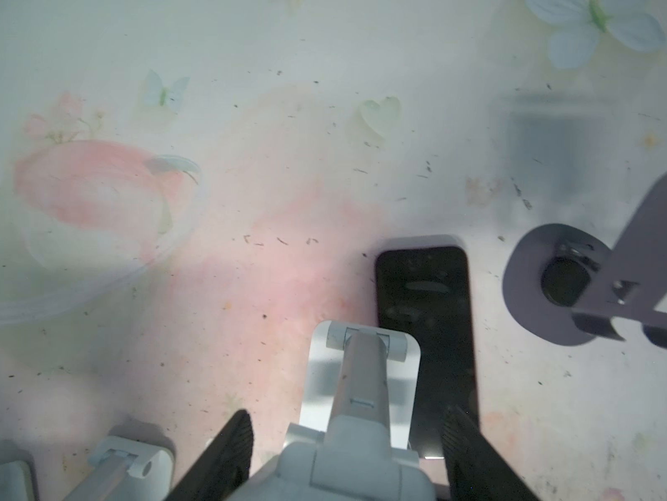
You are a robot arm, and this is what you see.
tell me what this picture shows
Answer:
a gripper's dark fingers are over a pale floral-patterned surface with a black phone, some white stands and a purplish-grey stand on it.
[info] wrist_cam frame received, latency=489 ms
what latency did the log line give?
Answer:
the log gave a latency of 489 ms.
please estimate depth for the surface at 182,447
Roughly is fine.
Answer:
231 millimetres
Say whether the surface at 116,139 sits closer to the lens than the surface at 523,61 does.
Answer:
no
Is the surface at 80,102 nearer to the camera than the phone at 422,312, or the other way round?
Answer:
the phone at 422,312
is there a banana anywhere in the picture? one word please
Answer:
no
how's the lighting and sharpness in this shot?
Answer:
dim and a bit soft
